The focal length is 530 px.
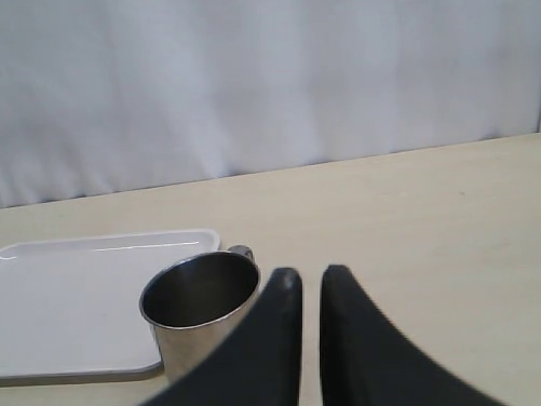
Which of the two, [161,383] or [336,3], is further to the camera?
[336,3]

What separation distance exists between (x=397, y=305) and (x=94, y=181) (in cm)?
47.2

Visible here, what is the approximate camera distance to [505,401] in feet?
1.13

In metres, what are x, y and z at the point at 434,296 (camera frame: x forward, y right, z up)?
(0.445, 0.138, -0.078)

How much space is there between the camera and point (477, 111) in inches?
27.22

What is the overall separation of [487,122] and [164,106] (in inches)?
16.76

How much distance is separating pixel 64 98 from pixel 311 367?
0.48 m

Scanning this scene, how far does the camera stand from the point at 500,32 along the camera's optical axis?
638 millimetres

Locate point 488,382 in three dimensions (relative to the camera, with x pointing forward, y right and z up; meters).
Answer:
(0.359, 0.147, -0.121)

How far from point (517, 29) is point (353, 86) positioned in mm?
209

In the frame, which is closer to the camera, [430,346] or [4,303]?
[430,346]

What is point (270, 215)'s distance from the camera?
61.4 centimetres

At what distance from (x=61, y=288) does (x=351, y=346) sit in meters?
0.52

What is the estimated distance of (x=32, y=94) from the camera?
0.68 meters

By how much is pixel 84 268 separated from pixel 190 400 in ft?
1.79

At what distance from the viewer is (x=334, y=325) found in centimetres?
9.2

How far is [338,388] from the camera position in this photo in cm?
8.5

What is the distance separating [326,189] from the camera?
0.65 metres

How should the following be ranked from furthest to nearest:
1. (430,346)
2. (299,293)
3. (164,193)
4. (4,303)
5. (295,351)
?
(164,193)
(4,303)
(430,346)
(299,293)
(295,351)

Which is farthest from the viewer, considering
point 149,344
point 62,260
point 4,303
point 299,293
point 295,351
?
point 62,260

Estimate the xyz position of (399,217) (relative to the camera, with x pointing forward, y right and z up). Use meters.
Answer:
(0.566, 0.138, -0.016)

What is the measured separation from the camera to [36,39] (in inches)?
25.29

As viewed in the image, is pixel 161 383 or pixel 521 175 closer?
pixel 161 383
